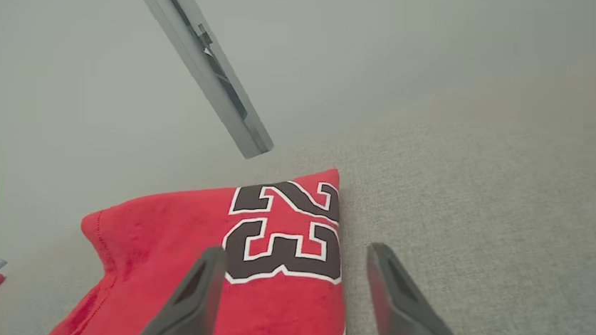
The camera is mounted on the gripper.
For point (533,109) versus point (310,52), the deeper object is point (310,52).
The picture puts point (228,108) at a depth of 28.3 inches.
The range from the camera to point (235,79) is 27.4 inches.
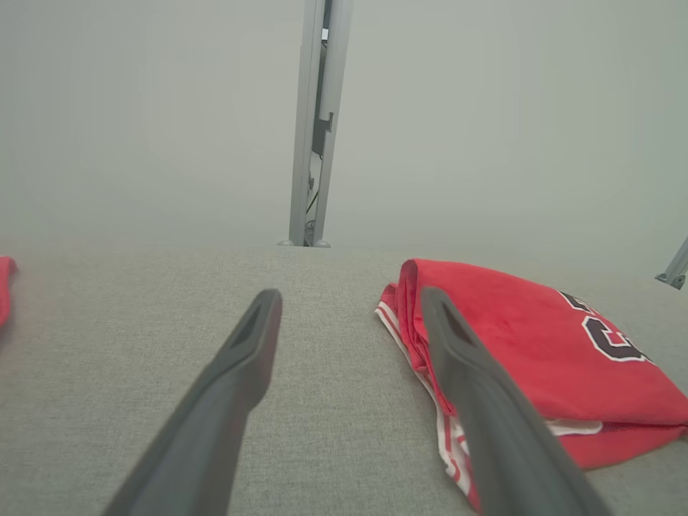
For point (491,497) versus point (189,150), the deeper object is point (189,150).
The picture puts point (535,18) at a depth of 24.6 inches.
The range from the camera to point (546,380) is 8.9 inches.
